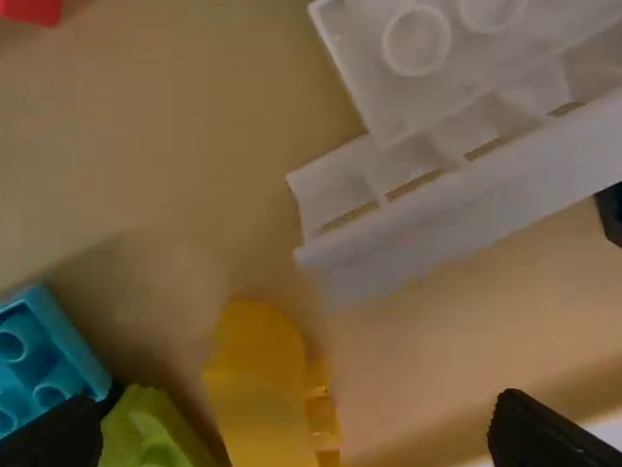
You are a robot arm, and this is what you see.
For the spot at pixel [595, 282] and the spot at pixel [401, 114], which is farther from the camera?
[a] the spot at pixel [401, 114]
[b] the spot at pixel [595, 282]
[b]
does the lime green block at [158, 465] sit further than 6.8cm away from the lens
[a] Yes
[b] No
[a]
Which sits further from the lens, the spot at pixel [569, 387] or the spot at pixel [107, 106]?
[a] the spot at pixel [107, 106]
[b] the spot at pixel [569, 387]
[b]
What is the distance between the lime green block at [158, 465] and the spot at pixel [595, 282], measured point to point?
[a] 8.8cm
[b] 12.4cm
[b]
Depth of the spot at pixel [184, 288] from the viewer?
[a] 25.7cm
[b] 5.9cm
[c] 12.3cm
[d] 53.5cm
[c]
What is the distance between the camera and the spot at pixel [186, 384]?
[a] 27.3cm
[b] 19.0cm
[c] 9.2cm
[d] 13.3cm
[d]
Where along the depth axis is the spot at pixel [489, 460], counting from the camera?
[a] 13.3cm
[b] 18.7cm
[a]
